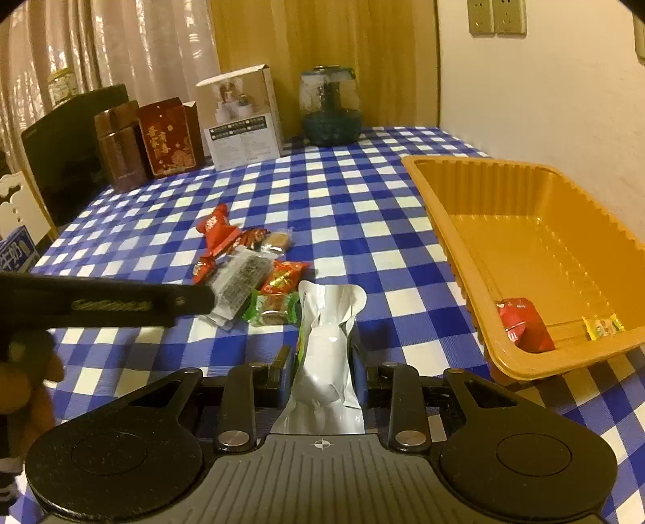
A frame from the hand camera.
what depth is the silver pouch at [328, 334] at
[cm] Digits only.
14.0
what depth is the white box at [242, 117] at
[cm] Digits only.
47.8
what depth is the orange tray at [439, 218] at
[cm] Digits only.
19.9
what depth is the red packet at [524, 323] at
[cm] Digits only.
15.4
